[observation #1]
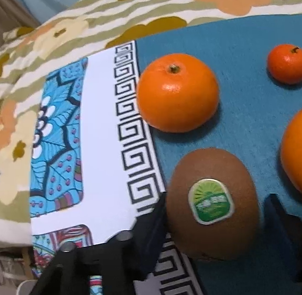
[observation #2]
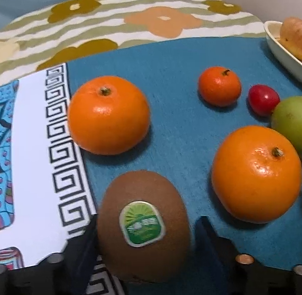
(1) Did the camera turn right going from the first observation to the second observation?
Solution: Yes.
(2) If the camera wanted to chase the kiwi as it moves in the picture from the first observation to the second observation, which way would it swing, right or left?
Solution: Left.
